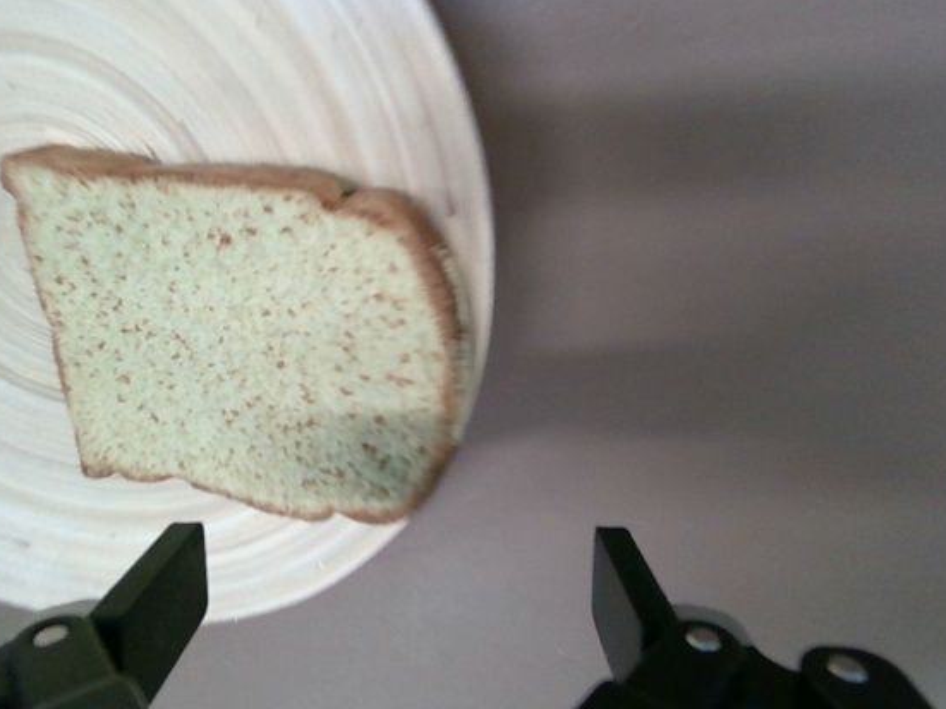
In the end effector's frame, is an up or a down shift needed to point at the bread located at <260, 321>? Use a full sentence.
In gripper coordinates, the vertical direction toward the bread located at <260, 321> is up.
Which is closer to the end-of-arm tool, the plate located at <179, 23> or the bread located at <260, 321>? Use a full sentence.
Among the plate located at <179, 23> and the bread located at <260, 321>, the end effector's fingertips are closer to the bread.
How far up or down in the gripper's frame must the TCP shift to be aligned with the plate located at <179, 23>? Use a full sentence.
In the tool frame, the vertical correction needed to align with the plate located at <179, 23> is 0.134 m up.
